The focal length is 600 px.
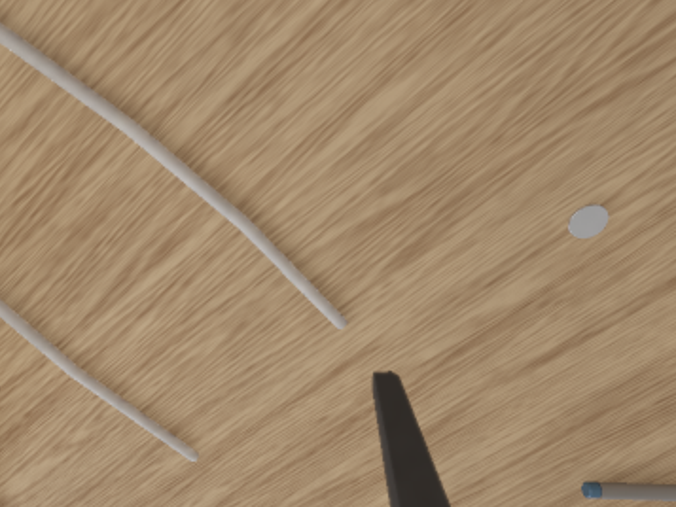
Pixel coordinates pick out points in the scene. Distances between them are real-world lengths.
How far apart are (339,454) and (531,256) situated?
0.170m

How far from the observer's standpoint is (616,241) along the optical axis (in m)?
0.301

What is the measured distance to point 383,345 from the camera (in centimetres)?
32.3

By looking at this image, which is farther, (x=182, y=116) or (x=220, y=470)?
(x=220, y=470)

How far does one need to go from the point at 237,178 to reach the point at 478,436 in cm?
22.6

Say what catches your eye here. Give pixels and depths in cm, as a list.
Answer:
- pen (639, 490): 41.0 cm
- coin (587, 220): 29.0 cm

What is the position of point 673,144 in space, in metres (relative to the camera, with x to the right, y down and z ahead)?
(0.146, -0.048, 0.275)

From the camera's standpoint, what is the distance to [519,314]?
321mm

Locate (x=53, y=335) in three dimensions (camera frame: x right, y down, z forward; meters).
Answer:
(-0.144, 0.042, 0.295)

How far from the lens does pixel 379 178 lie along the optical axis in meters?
0.267

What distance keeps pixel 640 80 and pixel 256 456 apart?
28.3cm

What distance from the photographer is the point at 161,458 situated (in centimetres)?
35.5

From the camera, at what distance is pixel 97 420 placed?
33.2 centimetres

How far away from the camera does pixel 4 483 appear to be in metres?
0.353

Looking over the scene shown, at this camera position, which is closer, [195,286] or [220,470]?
[195,286]

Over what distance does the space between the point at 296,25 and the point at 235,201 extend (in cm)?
7.9

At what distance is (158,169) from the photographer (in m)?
0.252
